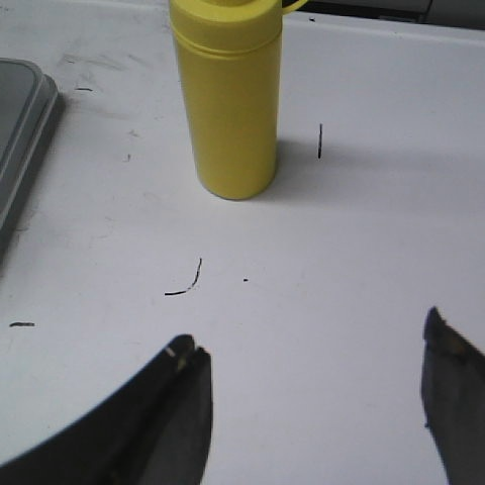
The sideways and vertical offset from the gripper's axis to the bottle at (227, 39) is 1.7in to the left and 2.9in up.
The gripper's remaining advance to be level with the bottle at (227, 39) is 7.1in.
